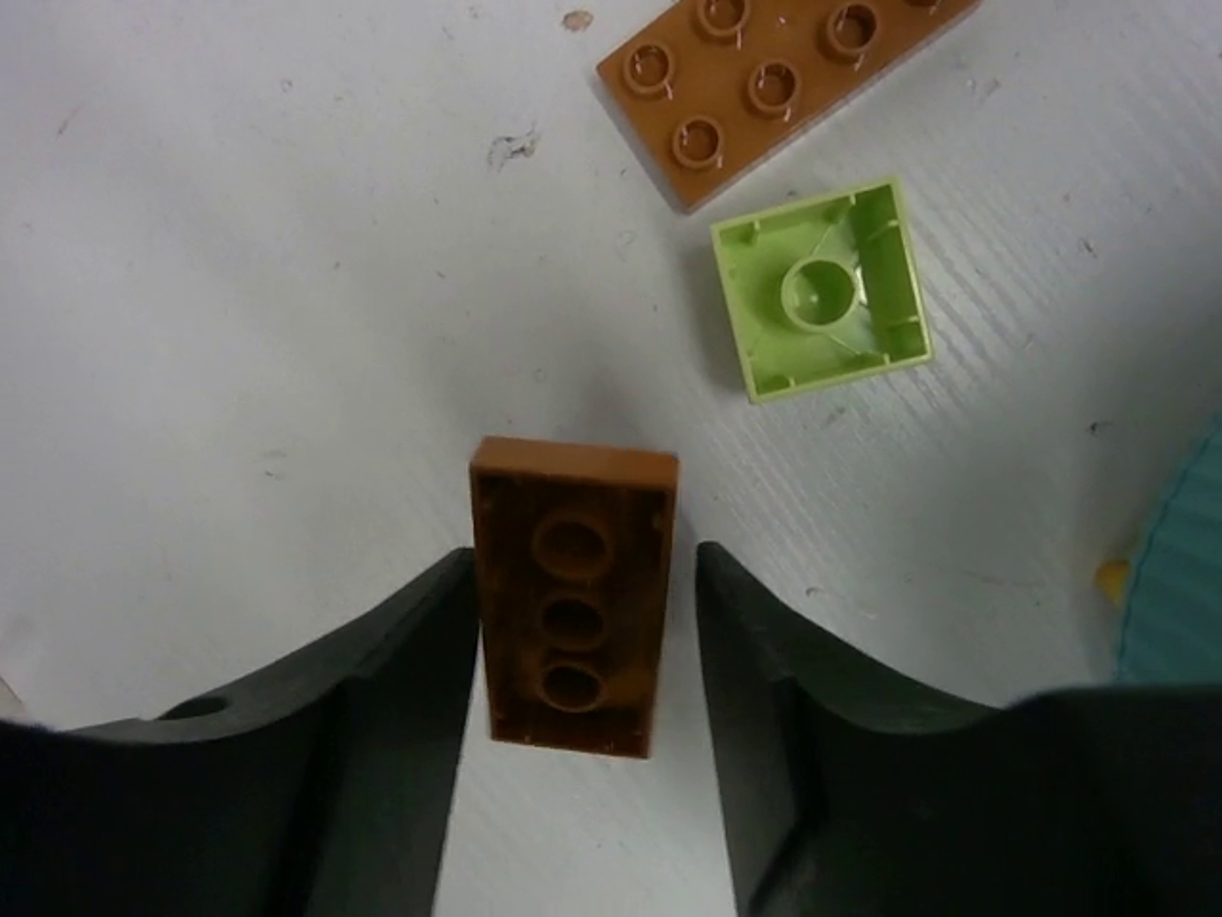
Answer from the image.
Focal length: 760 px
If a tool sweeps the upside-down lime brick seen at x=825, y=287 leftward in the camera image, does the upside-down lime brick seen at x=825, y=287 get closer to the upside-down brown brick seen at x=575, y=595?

Yes.

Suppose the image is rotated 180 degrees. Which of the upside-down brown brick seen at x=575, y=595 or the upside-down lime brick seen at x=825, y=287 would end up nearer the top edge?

The upside-down brown brick.

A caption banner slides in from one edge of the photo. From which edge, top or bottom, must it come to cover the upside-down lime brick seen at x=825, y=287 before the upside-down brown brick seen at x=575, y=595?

Top.

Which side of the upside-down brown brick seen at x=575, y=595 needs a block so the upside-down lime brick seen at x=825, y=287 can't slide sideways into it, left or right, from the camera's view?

Right.

